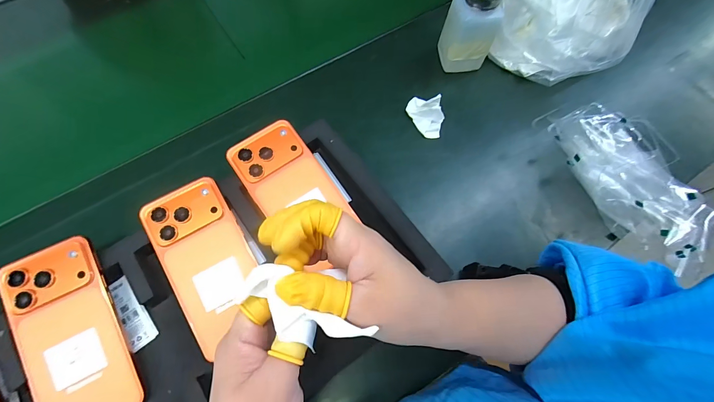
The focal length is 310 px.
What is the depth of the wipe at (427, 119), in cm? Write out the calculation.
Opposite edges: (437, 94), (437, 138)
Actual size: about 5.4 cm
Size in pixels = 138 - 94 = 44 px
Distance from the camera = focal length * actual size / size in pixels = 310 * 5.4 / 44 = 38.0 cm
